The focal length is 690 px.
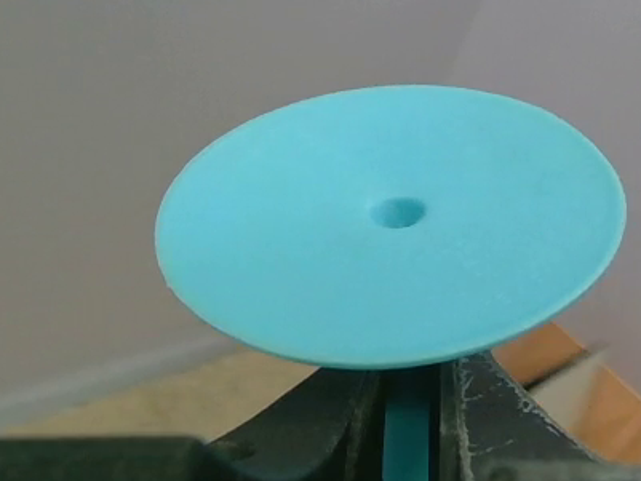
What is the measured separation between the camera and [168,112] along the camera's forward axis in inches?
26.71

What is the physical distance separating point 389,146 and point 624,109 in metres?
0.743

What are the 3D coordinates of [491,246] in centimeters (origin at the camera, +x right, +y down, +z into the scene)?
(2.6, 0.1, 10.0)

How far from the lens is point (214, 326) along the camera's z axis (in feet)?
0.317

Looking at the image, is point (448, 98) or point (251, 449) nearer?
point (251, 449)

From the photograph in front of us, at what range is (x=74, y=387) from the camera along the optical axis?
2.797 feet

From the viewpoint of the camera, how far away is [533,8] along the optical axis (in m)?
0.832

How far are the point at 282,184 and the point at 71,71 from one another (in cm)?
52.9

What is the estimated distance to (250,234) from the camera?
110 mm

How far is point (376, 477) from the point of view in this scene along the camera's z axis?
105 millimetres

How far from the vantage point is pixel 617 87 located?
2.509ft

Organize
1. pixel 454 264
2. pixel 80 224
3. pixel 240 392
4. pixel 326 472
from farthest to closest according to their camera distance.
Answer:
pixel 240 392 → pixel 80 224 → pixel 454 264 → pixel 326 472

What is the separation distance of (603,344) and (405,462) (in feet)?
2.660

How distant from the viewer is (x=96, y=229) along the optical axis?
28.33 inches

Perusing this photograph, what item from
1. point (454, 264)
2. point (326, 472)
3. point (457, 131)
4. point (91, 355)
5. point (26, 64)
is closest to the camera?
point (326, 472)

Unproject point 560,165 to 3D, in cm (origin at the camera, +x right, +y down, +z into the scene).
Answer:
(4.0, -1.3, 11.0)

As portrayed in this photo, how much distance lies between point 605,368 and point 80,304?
0.571 meters

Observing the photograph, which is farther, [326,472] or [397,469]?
[397,469]

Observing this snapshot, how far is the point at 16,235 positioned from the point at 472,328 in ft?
2.116

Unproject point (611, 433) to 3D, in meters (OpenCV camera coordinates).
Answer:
(0.328, 0.221, 0.739)

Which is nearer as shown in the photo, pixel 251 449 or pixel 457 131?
pixel 251 449

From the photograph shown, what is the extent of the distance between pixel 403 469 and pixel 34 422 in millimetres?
796

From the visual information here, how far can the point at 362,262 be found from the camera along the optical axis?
10.2cm
